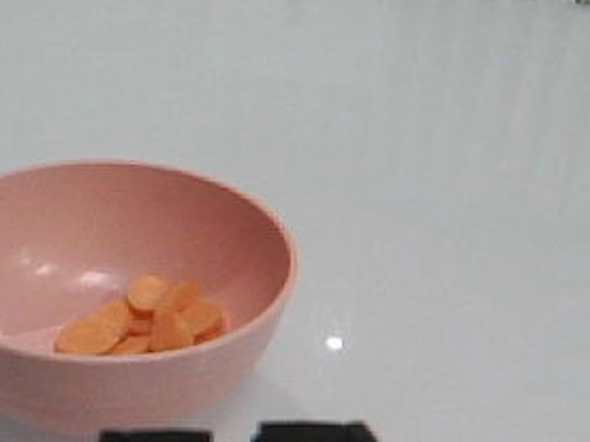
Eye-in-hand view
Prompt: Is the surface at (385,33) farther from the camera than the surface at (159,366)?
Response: yes

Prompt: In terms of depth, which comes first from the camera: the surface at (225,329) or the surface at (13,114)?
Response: the surface at (225,329)

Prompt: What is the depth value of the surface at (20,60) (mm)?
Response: 653 millimetres

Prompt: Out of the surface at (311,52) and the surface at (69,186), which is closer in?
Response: the surface at (69,186)

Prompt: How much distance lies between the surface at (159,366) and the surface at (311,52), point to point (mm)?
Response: 437 millimetres

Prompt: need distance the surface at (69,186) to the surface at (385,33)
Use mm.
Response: 404 millimetres

